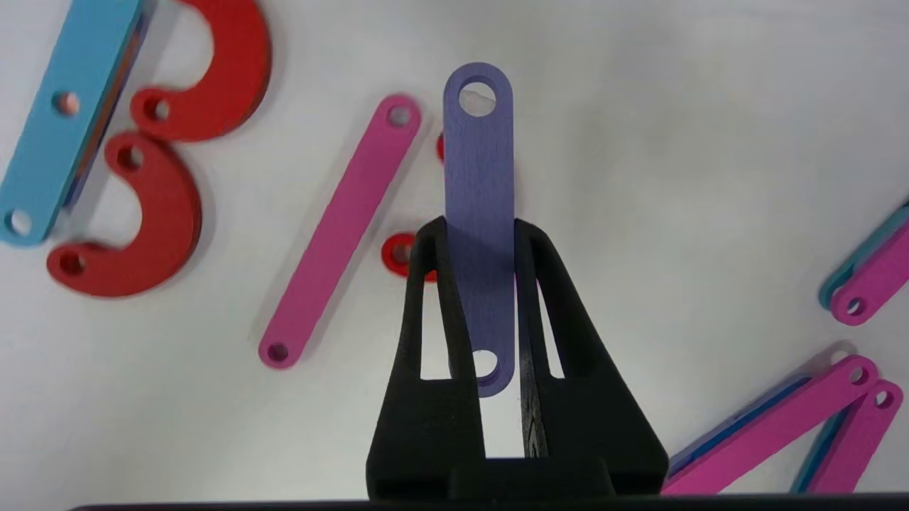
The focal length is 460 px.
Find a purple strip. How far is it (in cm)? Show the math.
Pixel: (479, 163)
Endpoints: (447, 230), (514, 229)
Apparent size = sqrt((514 - 447)**2 + (230 - 229)**2) = 67 px
True size ~ 1.8 cm
Depth = focal length * true size / apparent size = 460 * 1.8 / 67 = 12.4 cm
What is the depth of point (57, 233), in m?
0.189
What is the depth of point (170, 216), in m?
0.185
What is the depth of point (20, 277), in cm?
19.1
